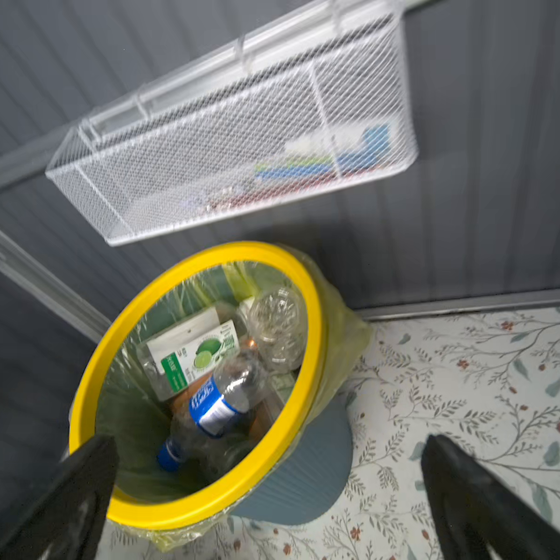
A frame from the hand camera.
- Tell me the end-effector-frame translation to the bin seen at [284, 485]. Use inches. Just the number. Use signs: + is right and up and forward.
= 0.6, -8.8, 4.9
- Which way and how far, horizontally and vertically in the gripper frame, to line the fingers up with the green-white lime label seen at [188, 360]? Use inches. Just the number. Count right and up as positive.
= -3.9, -7.2
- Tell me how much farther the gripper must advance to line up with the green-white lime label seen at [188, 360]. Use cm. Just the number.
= 24.9
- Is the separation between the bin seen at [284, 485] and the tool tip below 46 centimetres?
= Yes.
